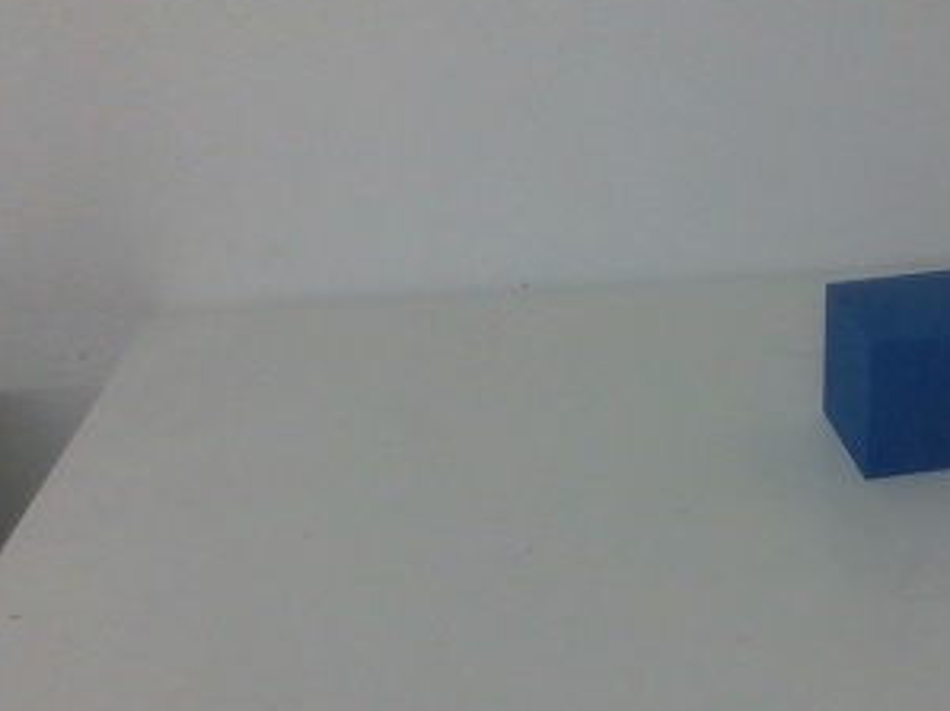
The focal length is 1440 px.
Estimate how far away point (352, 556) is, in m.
0.458
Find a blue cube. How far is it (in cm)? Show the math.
Pixel: (922, 371)
Edge pixels: (912, 276), (934, 469)
Size in the image = √((934 - 912)² + (469 - 276)²) = 194 px
Physical size ≈ 6.8 cm
Distance from the camera = focal length · physical size / size in the image = 1440 · 6.8 / 194 = 50.5 cm
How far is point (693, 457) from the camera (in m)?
0.498
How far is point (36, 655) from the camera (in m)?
0.421
